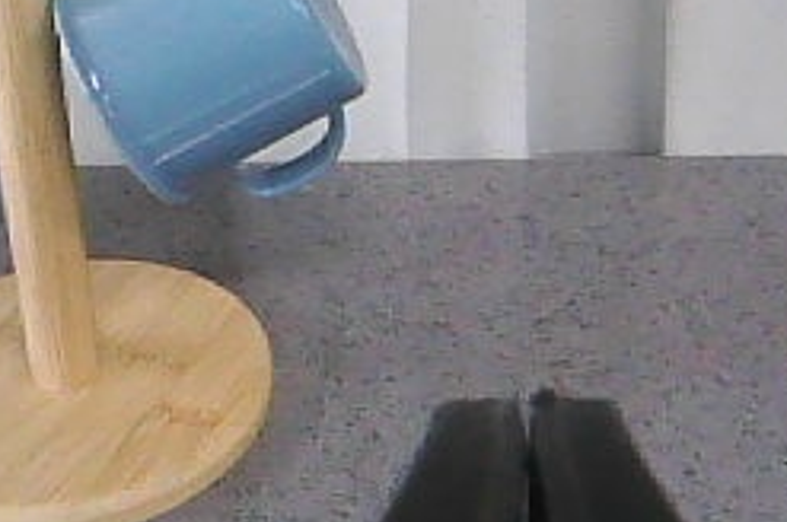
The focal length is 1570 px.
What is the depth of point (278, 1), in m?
0.447
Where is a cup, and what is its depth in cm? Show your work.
Pixel: (215, 46)
Edge pixels: (104, 116), (343, 18)
Apparent span = √((343 - 104)² + (116 - 18)²) = 258 px
True span ≈ 7.4 cm
Depth = focal length · true span / apparent span = 1570 · 7.4 / 258 = 45.0 cm
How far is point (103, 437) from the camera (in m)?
0.496
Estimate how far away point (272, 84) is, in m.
0.454
